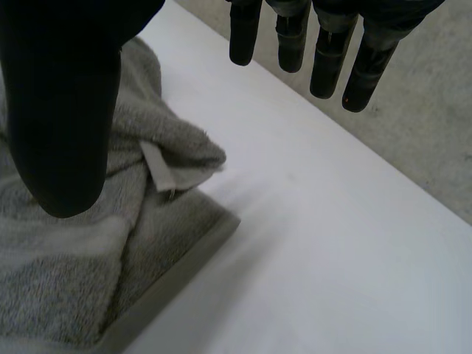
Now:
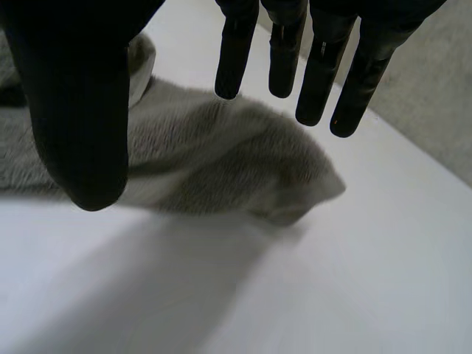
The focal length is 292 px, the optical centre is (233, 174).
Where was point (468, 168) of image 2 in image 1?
[454, 197]
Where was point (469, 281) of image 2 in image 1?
[455, 328]
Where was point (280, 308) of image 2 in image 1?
out of view
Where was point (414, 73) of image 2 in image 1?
[399, 104]
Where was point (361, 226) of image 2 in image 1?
[344, 275]
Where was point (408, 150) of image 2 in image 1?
[394, 181]
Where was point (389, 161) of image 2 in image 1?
[375, 195]
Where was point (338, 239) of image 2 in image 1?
[319, 293]
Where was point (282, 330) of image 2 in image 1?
out of view
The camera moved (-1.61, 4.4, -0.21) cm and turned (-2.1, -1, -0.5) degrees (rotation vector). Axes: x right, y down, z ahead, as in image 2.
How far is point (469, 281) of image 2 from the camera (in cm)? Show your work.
Same point in image 1: (455, 328)
Lens distortion: small
With the camera's turn undone = (455, 328) rotated by (2.1, 1, 0.5) degrees = (458, 318)
Disparity in y = 318 - 281 = 37 px
Pixels from centre = 318 - 174 = 144 px
Depth = (focal length * move down - pixels from centre * move ahead) / disparity = (292 * 4.4 - 144 * (-0.21)) / 37 = (1284.8 - (-30.24)) / 37 = 1315.04 / 37 = 35.5 cm
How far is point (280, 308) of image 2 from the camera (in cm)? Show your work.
Same point in image 1: out of view, so can't triangulate
Estimated depth ~ 21.7 cm
